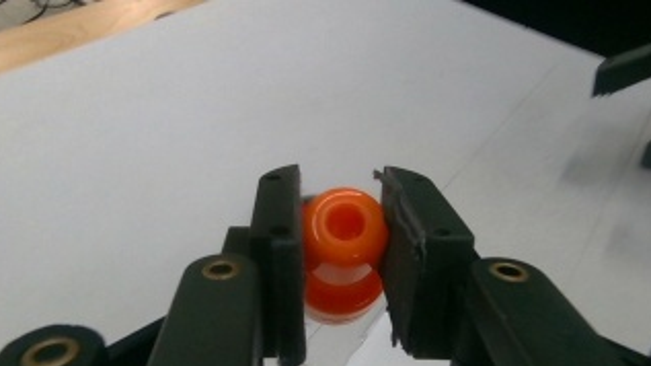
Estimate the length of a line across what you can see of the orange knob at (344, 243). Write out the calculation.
Actual size: about 3.2 cm
Endpoints: (342, 188), (349, 319)
Apparent size = sqrt((349 - 342)^2 + (319 - 188)^2) = 131 px
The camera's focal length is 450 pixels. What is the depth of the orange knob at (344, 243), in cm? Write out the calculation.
Distance from the camera = focal length * actual size / apparent size = 450 * 3.2 / 131 = 11.0 cm
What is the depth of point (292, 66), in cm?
36.7
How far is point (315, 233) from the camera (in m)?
0.101
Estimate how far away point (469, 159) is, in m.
0.319
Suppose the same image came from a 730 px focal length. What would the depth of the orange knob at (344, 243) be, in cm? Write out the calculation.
Distance from the camera = focal length * actual size / apparent size = 730 * 3.2 / 131 = 17.8 cm
